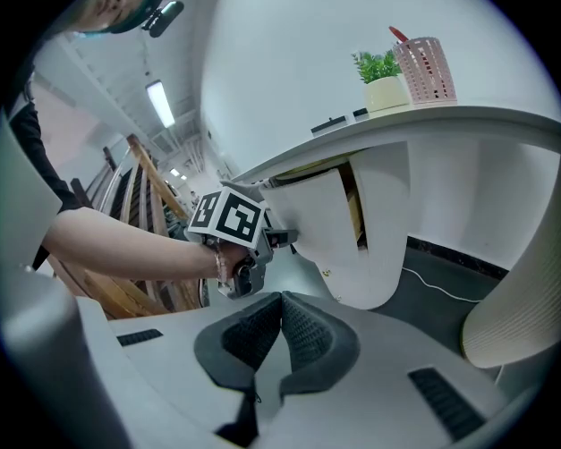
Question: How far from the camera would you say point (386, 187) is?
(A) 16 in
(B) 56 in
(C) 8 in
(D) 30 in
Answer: C

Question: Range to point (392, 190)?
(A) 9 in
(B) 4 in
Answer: A

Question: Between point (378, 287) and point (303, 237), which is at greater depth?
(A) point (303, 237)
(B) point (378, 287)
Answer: B

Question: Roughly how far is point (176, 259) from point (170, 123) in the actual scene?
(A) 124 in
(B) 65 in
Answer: A

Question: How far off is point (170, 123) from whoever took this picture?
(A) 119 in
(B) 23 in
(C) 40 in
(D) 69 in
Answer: D

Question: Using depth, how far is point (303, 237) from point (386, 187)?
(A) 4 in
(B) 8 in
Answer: B

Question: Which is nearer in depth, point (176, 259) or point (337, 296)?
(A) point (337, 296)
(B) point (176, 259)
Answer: B

